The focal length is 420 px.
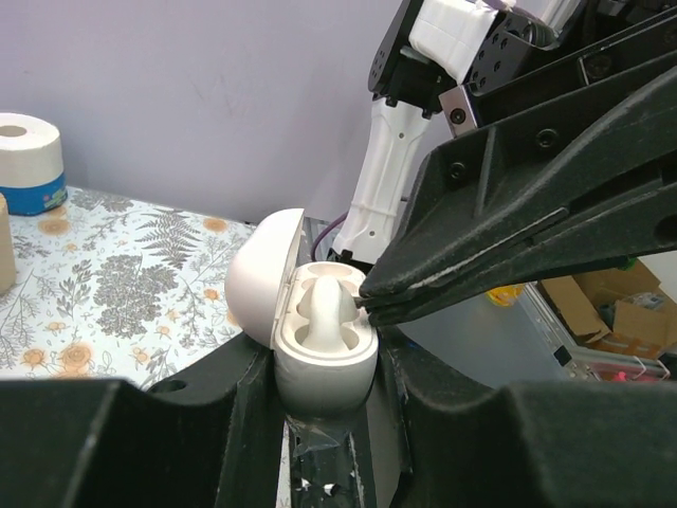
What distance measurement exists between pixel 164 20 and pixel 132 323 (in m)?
0.43

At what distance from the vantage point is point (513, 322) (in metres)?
0.80

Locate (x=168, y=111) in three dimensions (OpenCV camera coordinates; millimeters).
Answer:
(-261, -237, 667)

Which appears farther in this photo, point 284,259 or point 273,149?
point 273,149

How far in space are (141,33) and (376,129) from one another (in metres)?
0.39

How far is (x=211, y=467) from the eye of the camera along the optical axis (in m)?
0.04

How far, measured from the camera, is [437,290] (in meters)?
0.10

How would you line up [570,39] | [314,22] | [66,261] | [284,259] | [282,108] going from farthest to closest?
[282,108] > [314,22] > [66,261] > [570,39] > [284,259]

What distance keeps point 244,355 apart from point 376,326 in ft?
0.10

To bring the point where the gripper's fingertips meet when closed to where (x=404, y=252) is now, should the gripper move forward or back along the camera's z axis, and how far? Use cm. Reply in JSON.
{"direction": "back", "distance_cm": 4.2}

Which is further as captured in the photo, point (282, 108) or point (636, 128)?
point (282, 108)

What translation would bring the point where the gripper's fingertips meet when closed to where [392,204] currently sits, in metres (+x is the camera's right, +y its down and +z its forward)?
(0.077, -0.082, 0.350)

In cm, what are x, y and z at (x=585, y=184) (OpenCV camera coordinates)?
(6.3, -1.8, 10.2)

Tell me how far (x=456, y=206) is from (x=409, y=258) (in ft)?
0.11

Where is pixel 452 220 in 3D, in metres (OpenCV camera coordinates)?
(0.033, -0.010, 0.112)

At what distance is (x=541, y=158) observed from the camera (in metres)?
0.13

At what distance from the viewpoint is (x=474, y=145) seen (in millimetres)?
143

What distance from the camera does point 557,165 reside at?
0.10 meters

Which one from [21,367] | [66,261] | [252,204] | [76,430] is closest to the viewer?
[76,430]

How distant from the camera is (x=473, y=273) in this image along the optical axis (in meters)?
0.10

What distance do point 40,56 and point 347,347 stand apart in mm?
729

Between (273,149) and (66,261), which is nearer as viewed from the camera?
(66,261)

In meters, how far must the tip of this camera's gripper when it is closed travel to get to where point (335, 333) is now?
0.05

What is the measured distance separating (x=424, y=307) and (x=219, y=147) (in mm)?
684

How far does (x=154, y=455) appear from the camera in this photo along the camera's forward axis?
0.03 metres

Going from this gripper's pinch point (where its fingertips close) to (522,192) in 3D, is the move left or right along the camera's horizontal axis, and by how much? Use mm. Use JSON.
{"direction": "right", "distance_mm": 49}

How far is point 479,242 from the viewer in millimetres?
97
